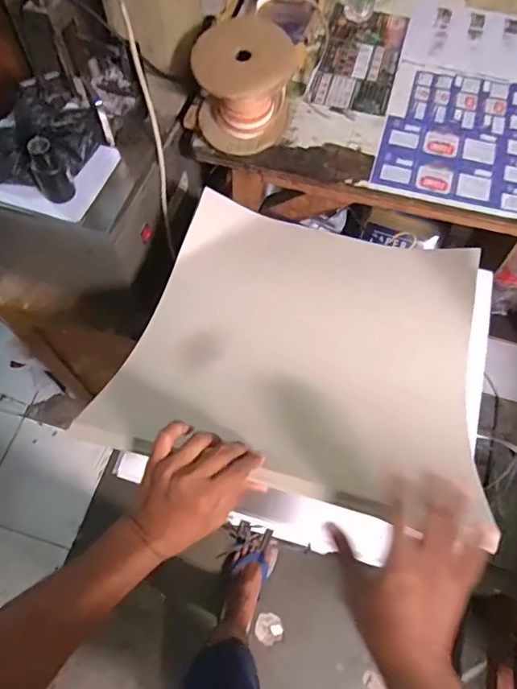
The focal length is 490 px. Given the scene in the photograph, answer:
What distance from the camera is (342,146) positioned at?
0.799 m

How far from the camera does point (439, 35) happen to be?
2.983 ft

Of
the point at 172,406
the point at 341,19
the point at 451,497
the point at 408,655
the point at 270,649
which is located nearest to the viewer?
the point at 408,655

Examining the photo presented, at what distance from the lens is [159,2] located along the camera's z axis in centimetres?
67.9

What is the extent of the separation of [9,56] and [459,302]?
3.423ft

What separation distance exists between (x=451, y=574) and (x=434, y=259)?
1.494 feet

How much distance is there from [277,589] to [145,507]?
1018 mm

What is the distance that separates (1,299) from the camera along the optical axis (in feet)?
3.029

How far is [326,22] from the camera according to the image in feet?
2.945

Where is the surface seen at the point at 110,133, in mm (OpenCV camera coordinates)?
(-230, -328, 759)

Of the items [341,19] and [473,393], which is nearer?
[473,393]

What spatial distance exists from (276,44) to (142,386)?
53.5 centimetres

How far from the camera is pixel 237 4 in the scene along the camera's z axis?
860 mm

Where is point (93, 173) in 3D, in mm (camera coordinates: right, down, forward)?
(-252, -260, 743)

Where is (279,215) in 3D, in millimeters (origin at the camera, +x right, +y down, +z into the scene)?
(40, -240, 908)

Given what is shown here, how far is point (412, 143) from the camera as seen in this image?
0.798 metres

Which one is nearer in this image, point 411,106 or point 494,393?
point 411,106

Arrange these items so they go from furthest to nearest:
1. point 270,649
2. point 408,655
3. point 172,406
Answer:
1. point 270,649
2. point 172,406
3. point 408,655

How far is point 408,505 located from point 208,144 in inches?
24.81

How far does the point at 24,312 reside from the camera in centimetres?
92.0

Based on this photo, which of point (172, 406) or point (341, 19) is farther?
point (341, 19)

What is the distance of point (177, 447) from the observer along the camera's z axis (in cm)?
47.6

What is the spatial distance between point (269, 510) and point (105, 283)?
2.537ft
